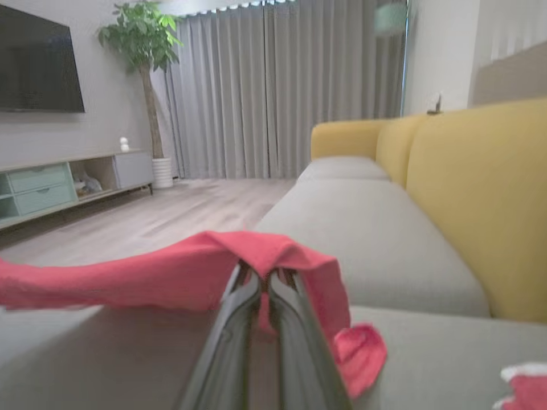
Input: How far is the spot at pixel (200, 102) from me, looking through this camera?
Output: roughly 3769 millimetres
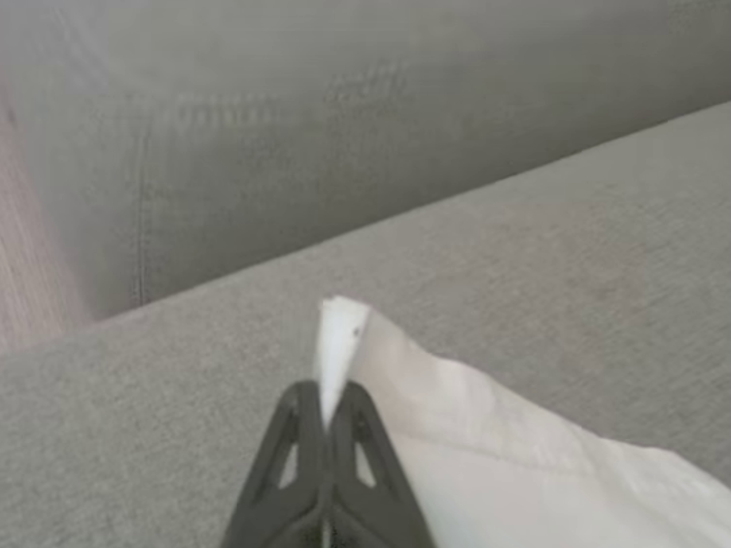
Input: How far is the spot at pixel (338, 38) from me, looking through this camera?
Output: roughly 342 millimetres
